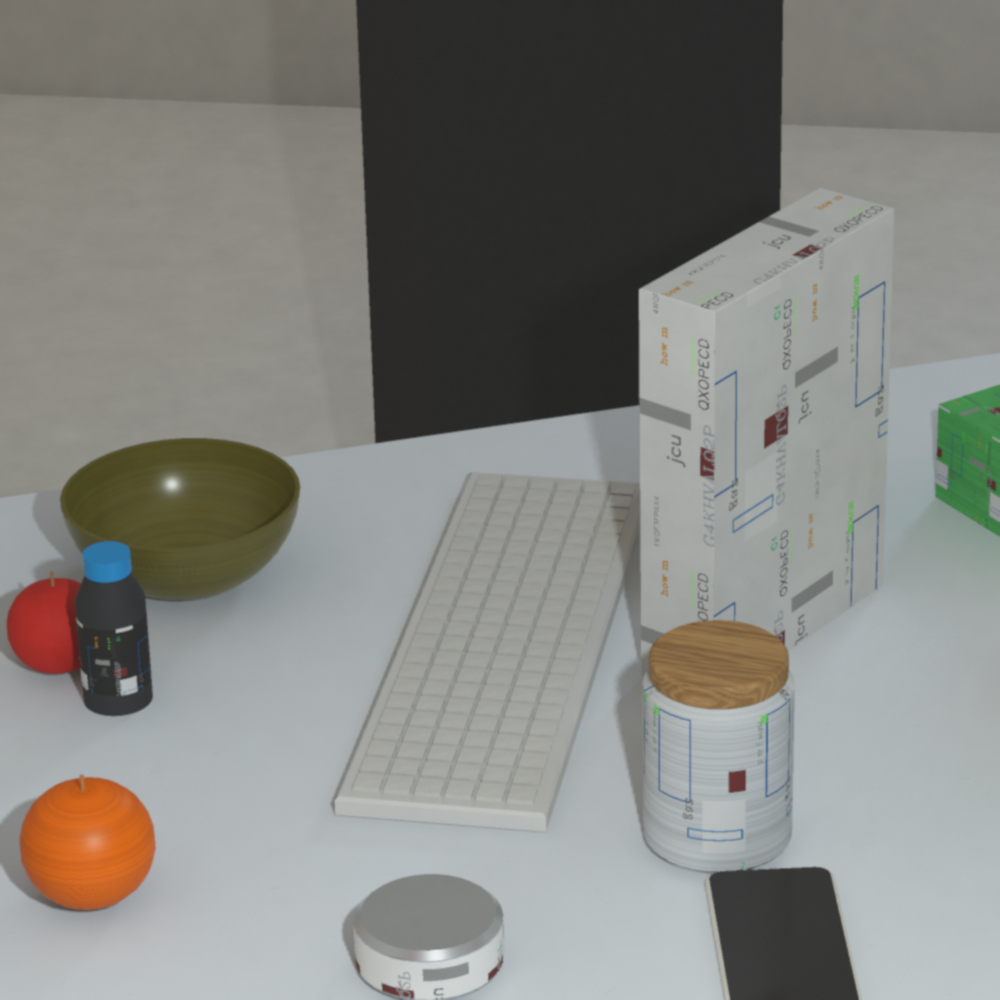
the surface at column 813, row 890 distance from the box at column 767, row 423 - 0.3 m
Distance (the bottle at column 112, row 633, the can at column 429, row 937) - 0.4 m
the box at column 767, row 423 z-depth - 2.3 m
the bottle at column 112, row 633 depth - 2.3 m
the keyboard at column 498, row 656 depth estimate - 2.4 m
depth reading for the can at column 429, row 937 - 2.1 m
